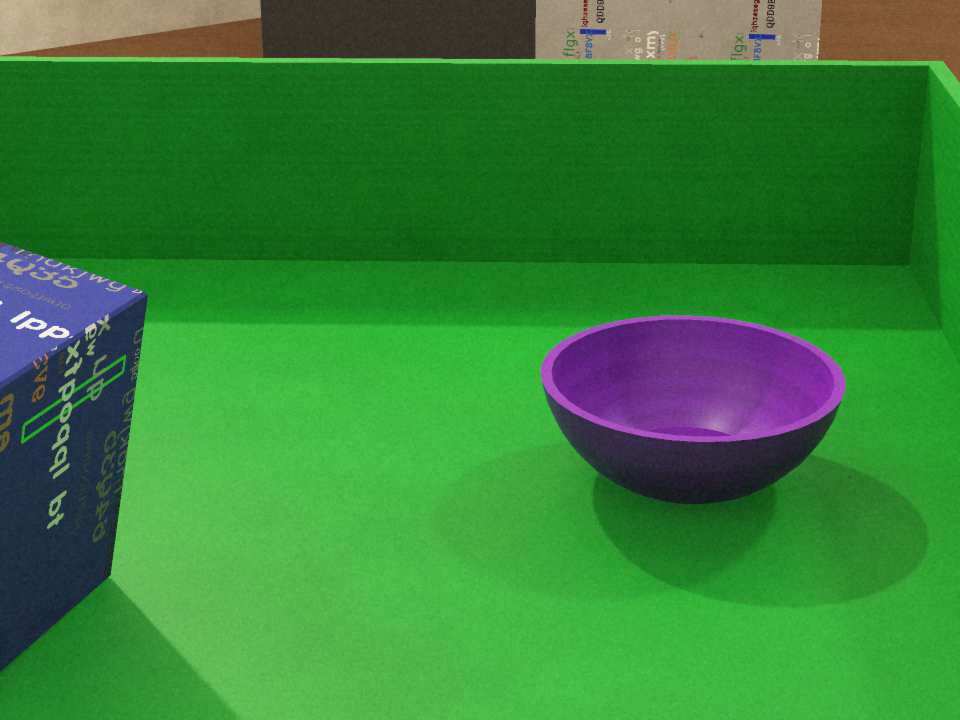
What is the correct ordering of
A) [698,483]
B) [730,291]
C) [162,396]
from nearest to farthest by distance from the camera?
[698,483]
[162,396]
[730,291]

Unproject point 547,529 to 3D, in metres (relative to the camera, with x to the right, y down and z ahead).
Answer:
(0.017, 0.044, 0.474)

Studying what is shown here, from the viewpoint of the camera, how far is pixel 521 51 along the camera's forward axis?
3.211 m

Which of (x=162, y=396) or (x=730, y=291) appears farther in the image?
(x=730, y=291)

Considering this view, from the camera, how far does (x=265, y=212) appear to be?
644 mm

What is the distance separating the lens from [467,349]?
1.900 ft

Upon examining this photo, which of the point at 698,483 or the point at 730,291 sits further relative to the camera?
the point at 730,291

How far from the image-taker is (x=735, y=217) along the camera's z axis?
0.640 meters

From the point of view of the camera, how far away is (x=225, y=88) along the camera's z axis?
2.055ft

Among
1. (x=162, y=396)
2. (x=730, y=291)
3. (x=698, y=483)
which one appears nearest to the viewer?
(x=698, y=483)

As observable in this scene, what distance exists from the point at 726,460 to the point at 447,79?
218 millimetres

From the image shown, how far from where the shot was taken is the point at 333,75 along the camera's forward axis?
623 mm

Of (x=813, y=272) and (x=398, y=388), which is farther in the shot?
(x=813, y=272)

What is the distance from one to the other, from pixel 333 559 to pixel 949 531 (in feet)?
0.520

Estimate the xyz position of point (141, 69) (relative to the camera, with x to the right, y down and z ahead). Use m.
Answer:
(-0.116, -0.099, 0.625)

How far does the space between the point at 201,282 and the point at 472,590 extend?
225mm

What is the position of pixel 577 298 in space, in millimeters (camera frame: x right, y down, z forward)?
(33, -21, 618)

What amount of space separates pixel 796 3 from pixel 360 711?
1836mm

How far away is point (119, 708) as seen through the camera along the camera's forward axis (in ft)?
1.317

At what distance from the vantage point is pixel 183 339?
587mm

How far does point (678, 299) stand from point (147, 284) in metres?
0.182

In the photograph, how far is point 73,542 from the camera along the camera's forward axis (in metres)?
0.425

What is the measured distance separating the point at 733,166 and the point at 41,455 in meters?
0.312
